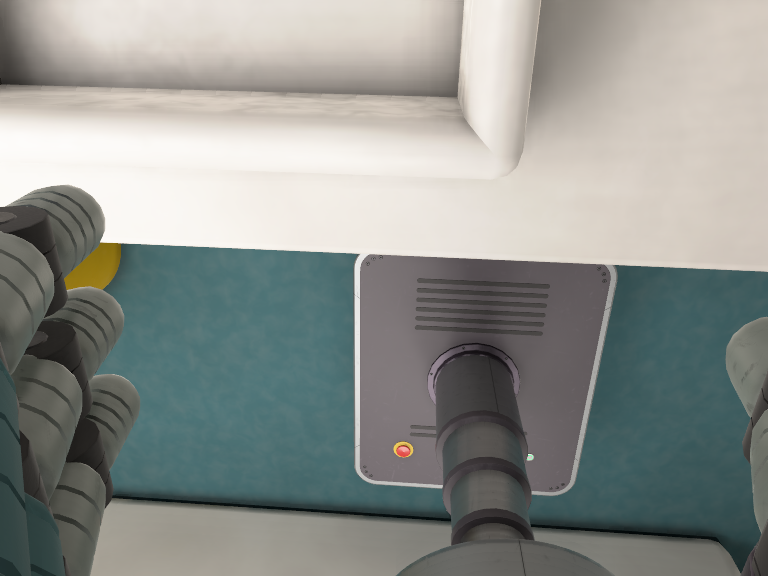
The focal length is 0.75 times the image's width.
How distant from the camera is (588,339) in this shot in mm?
1226

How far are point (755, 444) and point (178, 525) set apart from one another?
6.222ft

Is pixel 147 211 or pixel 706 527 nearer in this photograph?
pixel 147 211

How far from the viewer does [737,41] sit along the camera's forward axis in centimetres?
45.2

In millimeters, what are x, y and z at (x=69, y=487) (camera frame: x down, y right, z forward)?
(58, -91, 169)

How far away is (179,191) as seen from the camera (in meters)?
0.537

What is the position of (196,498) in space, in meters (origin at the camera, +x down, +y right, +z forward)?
(0.684, -0.609, 1.886)

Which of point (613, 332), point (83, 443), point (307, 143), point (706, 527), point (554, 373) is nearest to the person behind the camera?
point (83, 443)

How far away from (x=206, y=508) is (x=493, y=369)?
113.9 cm

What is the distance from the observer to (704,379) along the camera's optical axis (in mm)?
1566

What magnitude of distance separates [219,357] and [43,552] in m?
1.595

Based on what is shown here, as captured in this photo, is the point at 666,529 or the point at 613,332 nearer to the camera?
the point at 613,332

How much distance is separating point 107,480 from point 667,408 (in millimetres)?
1692

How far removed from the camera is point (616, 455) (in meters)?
1.694

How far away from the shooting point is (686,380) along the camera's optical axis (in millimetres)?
1571

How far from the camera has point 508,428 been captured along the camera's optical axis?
1.055 m

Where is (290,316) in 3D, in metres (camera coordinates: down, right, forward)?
(0.077, -0.253, 1.573)

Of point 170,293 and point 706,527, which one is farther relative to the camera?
point 706,527

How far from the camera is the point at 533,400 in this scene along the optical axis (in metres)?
1.300

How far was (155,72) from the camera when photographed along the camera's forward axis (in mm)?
474

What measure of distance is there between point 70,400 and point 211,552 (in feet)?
5.713

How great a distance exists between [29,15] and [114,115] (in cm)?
17.0

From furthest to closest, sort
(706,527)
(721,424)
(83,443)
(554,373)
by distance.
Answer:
(706,527) → (721,424) → (554,373) → (83,443)
